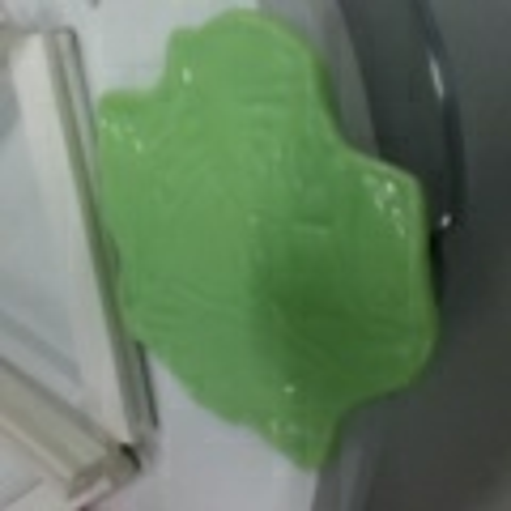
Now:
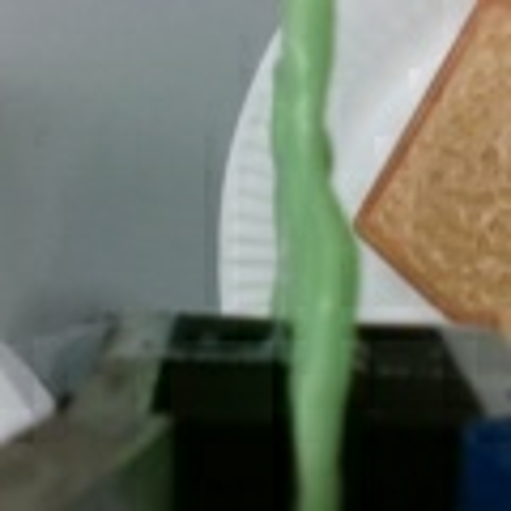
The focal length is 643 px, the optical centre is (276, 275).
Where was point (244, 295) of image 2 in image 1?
out of view
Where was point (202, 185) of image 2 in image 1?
out of view
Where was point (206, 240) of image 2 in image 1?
out of view
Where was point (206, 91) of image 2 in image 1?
out of view
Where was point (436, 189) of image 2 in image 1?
out of view
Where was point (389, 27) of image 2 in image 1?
out of view
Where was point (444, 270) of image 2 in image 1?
out of view
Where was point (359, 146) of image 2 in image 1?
out of view
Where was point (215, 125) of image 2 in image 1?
out of view
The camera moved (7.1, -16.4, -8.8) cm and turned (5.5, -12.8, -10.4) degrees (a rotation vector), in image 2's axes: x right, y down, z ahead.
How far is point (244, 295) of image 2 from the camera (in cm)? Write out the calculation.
Same point in image 1: out of view, so can't triangulate
Estimated depth ≈ 24.6 cm
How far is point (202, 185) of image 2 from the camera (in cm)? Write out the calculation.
Same point in image 1: out of view, so can't triangulate
Estimated depth ≈ 29.2 cm
